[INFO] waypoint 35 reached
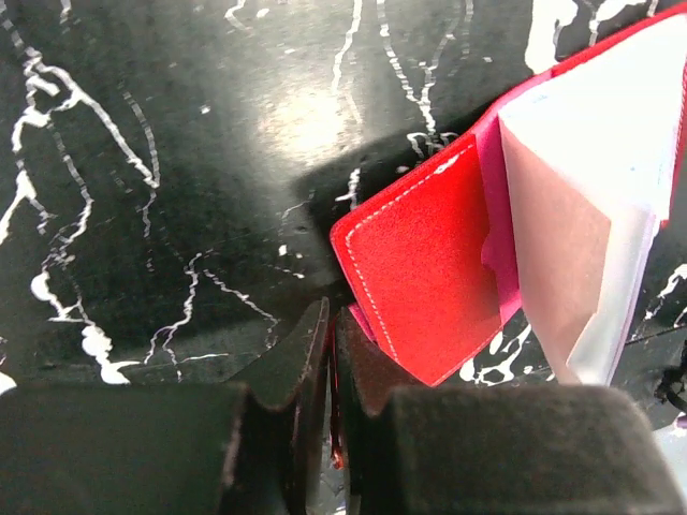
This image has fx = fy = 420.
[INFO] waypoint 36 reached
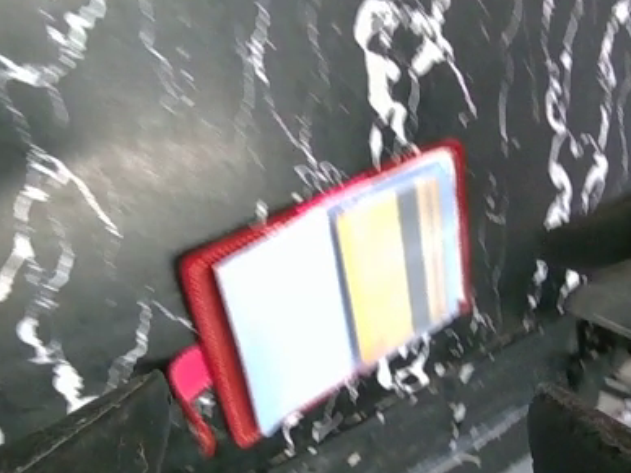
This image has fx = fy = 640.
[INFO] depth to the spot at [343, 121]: 289 millimeters
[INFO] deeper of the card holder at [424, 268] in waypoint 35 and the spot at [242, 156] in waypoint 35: the card holder at [424, 268] in waypoint 35
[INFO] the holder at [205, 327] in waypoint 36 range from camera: 268 millimeters
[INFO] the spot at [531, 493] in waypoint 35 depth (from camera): 29 millimeters
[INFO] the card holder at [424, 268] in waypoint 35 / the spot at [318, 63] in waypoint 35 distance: 75 millimeters
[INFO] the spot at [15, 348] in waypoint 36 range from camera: 232 millimeters
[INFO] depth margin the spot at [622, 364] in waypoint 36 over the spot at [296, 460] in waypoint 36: 200 millimeters
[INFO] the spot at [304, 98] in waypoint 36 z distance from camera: 274 millimeters
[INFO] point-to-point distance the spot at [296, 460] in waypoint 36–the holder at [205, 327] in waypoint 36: 113 millimeters
